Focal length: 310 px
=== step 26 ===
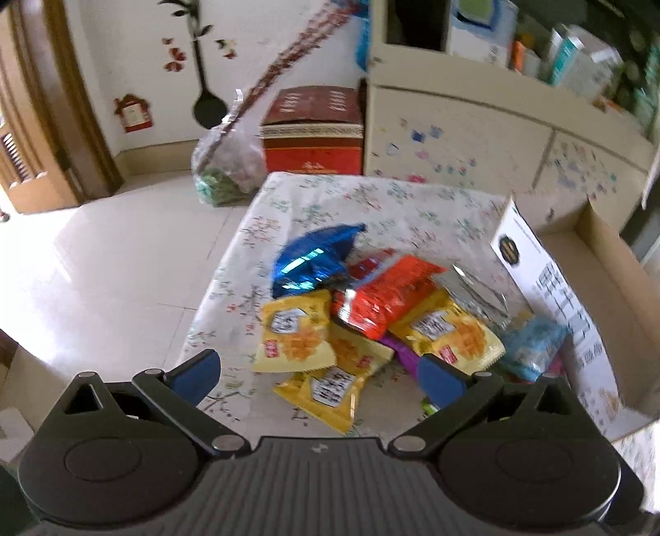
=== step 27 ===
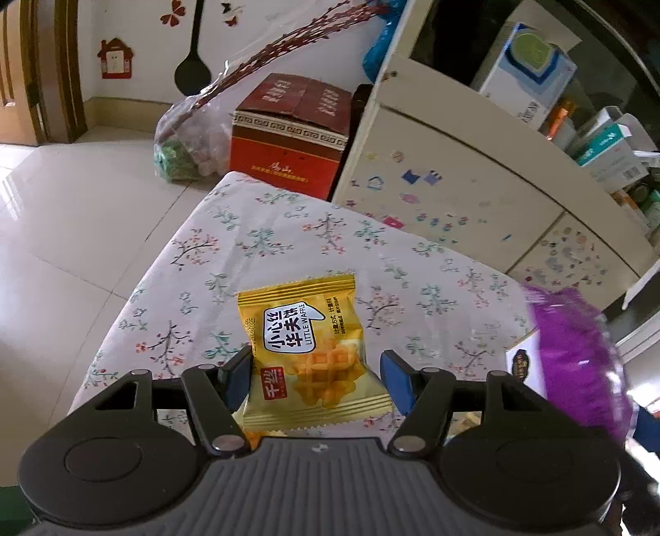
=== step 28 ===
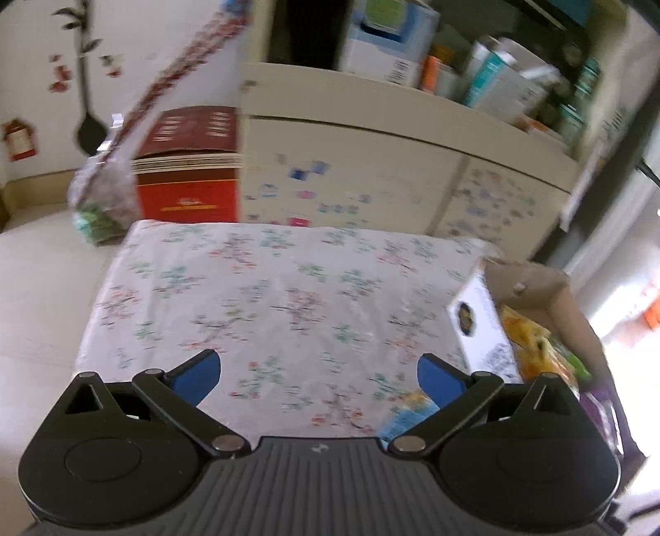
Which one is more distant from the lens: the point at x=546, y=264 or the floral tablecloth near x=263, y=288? The point at x=546, y=264 is more distant.
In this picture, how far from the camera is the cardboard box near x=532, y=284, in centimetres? 33.0 cm from the camera.
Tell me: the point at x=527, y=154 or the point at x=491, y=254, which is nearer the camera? the point at x=527, y=154
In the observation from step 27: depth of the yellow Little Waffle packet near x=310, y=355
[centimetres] Somewhere near 13.6 cm.
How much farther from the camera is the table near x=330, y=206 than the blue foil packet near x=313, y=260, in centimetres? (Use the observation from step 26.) 12.8 cm more distance.
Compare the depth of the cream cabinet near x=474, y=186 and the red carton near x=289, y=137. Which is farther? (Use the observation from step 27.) the red carton
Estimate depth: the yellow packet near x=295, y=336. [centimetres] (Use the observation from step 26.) Around 25.8 cm.
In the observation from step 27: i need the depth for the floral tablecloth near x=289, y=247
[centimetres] 32.4 cm.
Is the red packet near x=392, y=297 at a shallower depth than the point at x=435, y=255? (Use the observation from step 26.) Yes.
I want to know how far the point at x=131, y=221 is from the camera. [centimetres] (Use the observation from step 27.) About 63.3 cm from the camera.
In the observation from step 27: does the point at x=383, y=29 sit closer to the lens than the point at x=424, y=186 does No.
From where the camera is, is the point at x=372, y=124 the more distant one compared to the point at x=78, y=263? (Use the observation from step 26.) No.
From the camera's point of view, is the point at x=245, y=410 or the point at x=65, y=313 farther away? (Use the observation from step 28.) Probably the point at x=65, y=313.
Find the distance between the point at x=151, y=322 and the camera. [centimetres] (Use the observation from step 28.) That's 27.2 cm.
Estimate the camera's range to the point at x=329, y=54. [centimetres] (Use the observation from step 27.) 58.0 cm from the camera.
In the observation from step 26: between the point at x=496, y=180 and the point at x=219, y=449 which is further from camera The point at x=496, y=180 is the farther one.
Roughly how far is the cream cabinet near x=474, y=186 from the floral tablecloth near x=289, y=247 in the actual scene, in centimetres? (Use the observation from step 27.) Best guess: 22.6 cm.
